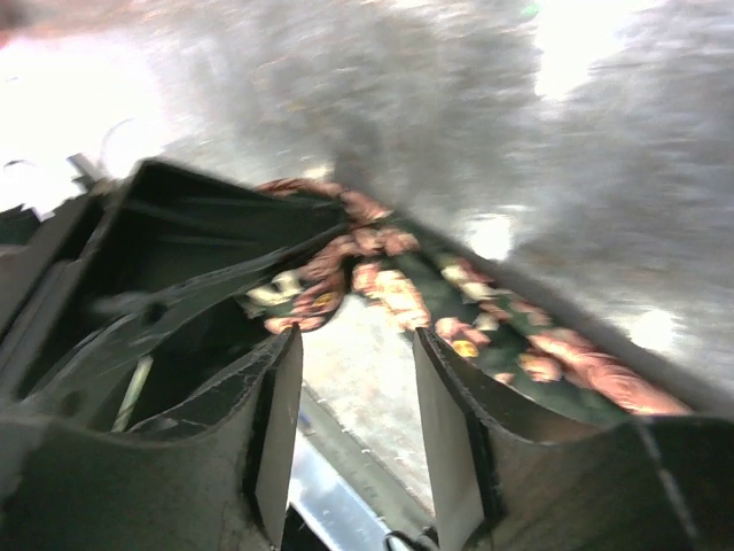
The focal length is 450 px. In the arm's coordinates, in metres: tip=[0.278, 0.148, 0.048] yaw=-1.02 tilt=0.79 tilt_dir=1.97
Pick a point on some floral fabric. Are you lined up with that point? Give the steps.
Floral fabric: at (404, 272)
Spot straight below the gripper: (427, 284)
Gap right in the picture: about -0.012 m
Gap up in the picture: about -0.002 m
Picture right, in the arm's axes = (cos(yaw), sin(yaw)) = (cos(-1.02), sin(-1.02)) = (0.523, -0.852)
Picture up, in the arm's axes = (-sin(yaw), cos(yaw)) = (0.852, 0.523)
Move = gap right * picture right + gap up * picture up = -0.012 * (0.523, -0.852) + (-0.002) * (0.852, 0.523) = (-0.008, 0.009) m
Goal = tip + move = (0.278, 0.148) + (-0.008, 0.009) = (0.270, 0.157) m
Distance to move = sqrt((-0.008)^2 + 0.009^2) = 0.012 m
Lined up (within 0.02 m)? 0.012 < 0.02, so yes
